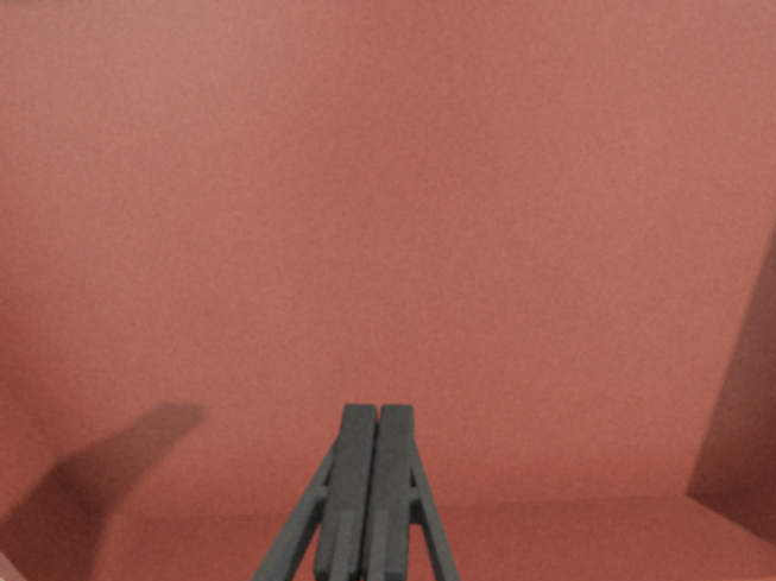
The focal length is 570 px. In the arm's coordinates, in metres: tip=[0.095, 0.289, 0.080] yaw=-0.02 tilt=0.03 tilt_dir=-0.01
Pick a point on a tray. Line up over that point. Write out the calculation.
Tray: at (435, 261)
Spot straight below the gripper: (391, 261)
Gap right in the image ~ 0.012 m
Gap up in the image ~ -0.001 m
Image right, in the arm's axes = (cos(yaw), sin(yaw)) = (cos(-0.02), sin(-0.02)) = (1.000, -0.020)
Image up, in the arm's axes = (-sin(yaw), cos(yaw)) = (0.020, 1.000)
Move = gap right * image right + gap up * image up = 0.012 * (1.000, -0.020) + (-0.001) * (0.020, 1.000) = (0.012, -0.001) m
Goal = tip + move = (0.095, 0.289) + (0.012, -0.001) = (0.107, 0.288) m
Distance to move = sqrt(0.012**2 + (-0.001)**2) = 0.012 m
Lined up before moving (within 0.02 m)? 0.012 < 0.02, so yes
